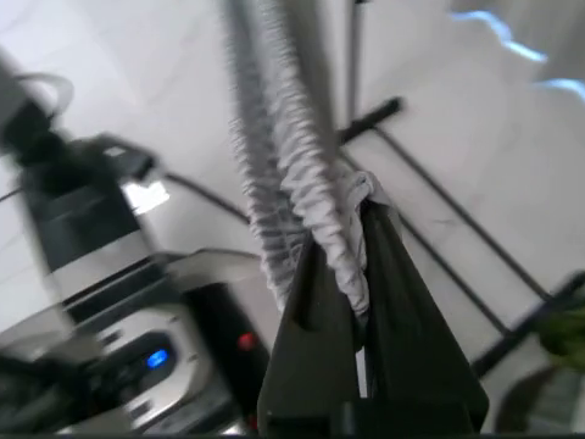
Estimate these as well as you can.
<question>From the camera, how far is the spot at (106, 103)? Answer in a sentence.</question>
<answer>It's roughly 1.34 m from the lens.</answer>
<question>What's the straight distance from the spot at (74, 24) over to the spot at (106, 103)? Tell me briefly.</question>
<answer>0.45 m</answer>
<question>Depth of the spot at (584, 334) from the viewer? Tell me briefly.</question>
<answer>Somewhere near 0.53 m.</answer>
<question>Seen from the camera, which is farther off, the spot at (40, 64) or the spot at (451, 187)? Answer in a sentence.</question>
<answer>The more distant is the spot at (40, 64).</answer>
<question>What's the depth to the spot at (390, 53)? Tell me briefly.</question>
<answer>About 1.35 m from the camera.</answer>
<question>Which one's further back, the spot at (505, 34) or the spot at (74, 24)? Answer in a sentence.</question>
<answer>The spot at (74, 24) sits farther back.</answer>
